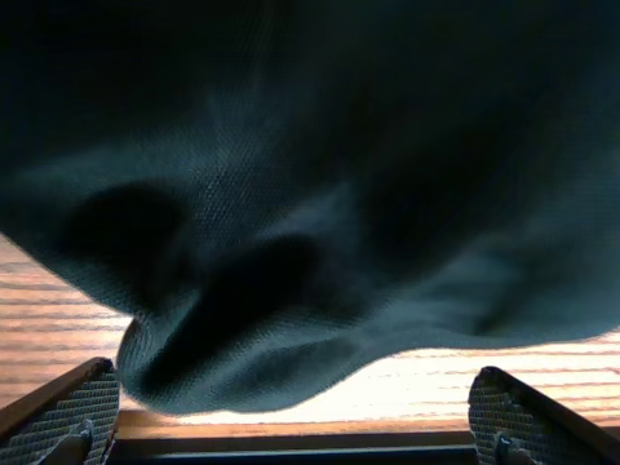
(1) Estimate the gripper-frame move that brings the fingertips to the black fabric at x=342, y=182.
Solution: The gripper should go 1.1 cm to the right, 4.3 cm up and 1.4 cm forward.
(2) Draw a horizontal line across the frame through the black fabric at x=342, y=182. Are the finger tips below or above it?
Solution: In the frame, the finger tips are below the black fabric at x=342, y=182.
